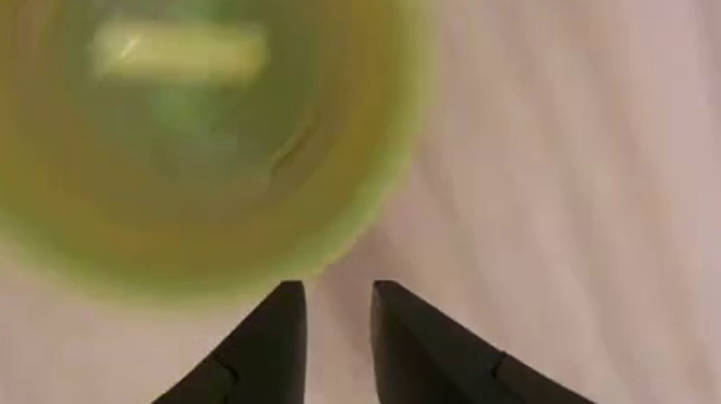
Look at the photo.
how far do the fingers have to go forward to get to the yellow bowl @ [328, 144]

9 centimeters

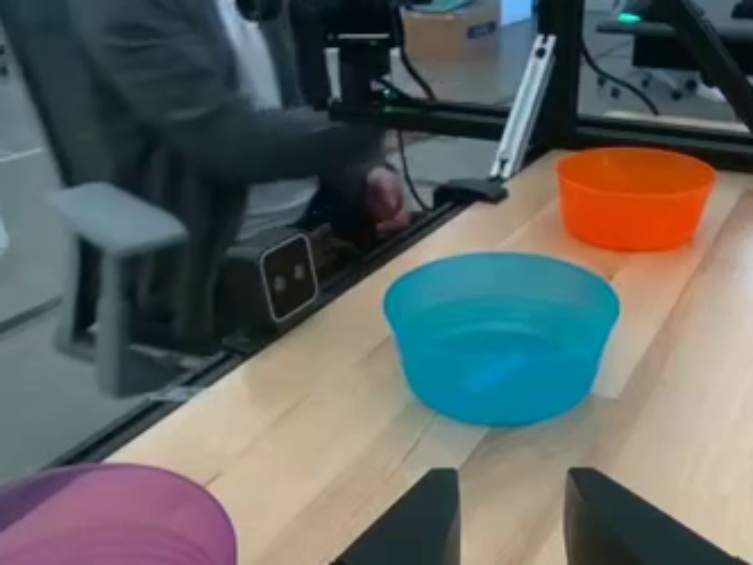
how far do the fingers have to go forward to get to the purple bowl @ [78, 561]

13 centimeters

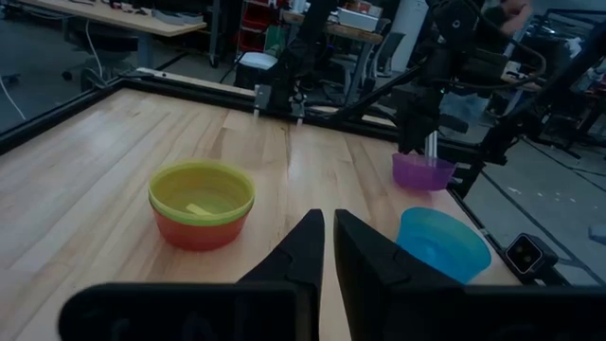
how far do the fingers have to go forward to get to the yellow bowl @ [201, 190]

26 centimeters

